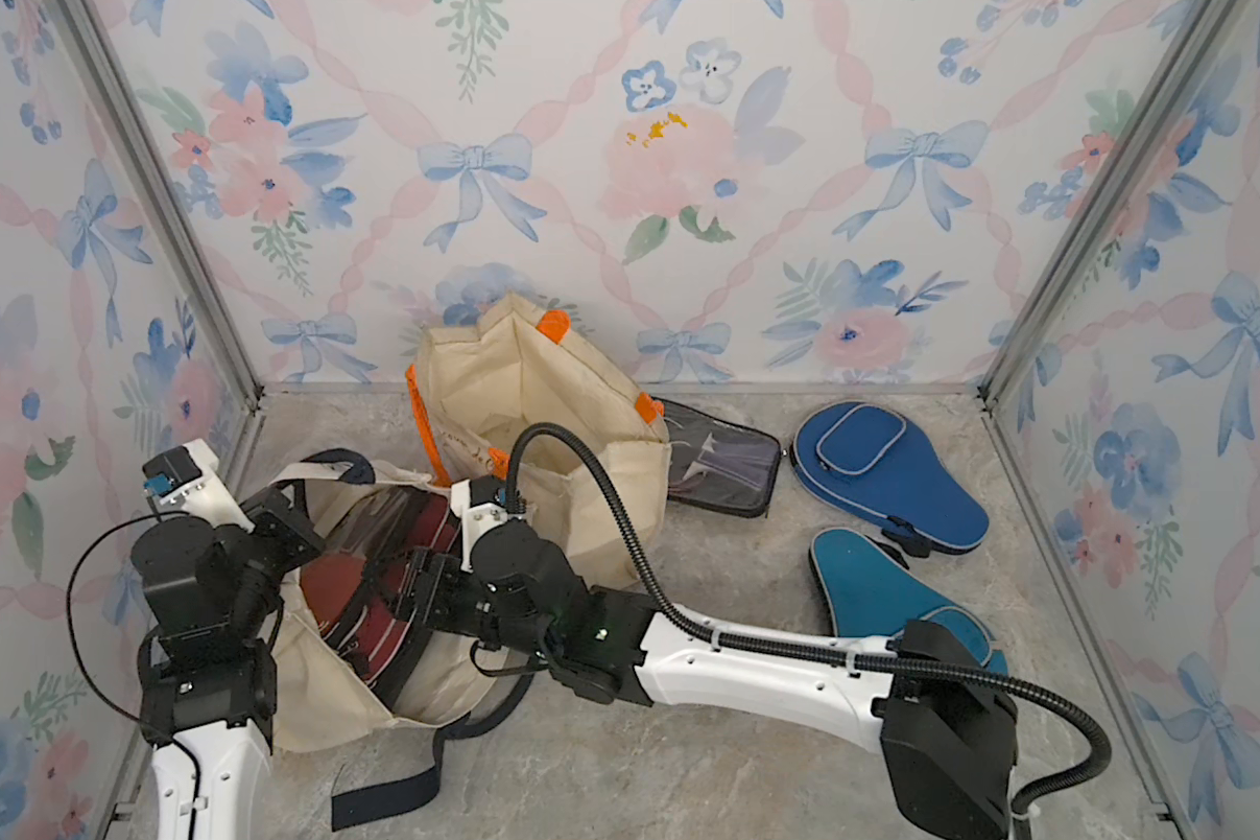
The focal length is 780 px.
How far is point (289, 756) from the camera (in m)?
0.869
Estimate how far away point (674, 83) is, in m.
0.911
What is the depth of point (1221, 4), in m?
0.801
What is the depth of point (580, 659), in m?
0.601
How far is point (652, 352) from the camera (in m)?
1.216
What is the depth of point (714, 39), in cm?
87.0
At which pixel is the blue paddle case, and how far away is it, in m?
(873, 460), 1.083 m
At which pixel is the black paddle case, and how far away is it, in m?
(714, 464), 1.106 m
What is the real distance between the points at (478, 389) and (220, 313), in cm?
39.8
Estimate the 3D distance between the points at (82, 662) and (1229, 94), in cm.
119.7
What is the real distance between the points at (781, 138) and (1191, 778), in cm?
87.5
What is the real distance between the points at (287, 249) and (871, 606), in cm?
90.3
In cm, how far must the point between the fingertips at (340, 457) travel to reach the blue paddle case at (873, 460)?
72.0
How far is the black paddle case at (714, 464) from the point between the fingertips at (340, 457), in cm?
55.1
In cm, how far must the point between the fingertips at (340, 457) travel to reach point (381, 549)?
15.5
